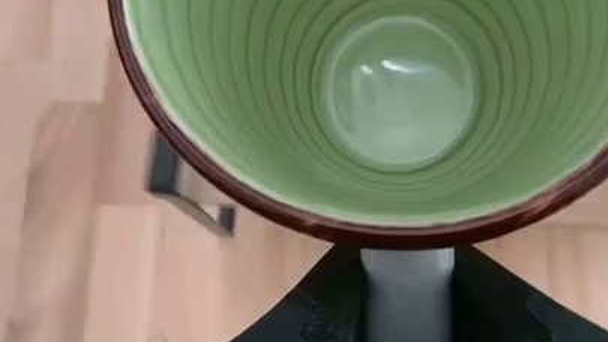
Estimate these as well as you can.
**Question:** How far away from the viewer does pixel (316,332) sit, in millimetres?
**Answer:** 62

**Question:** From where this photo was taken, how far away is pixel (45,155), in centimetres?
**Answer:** 38.0

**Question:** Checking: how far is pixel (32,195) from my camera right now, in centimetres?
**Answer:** 37.3

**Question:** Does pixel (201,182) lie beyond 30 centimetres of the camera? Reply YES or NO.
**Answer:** NO

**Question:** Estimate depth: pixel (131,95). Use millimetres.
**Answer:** 390

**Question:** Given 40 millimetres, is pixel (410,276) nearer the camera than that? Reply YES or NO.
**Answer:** NO

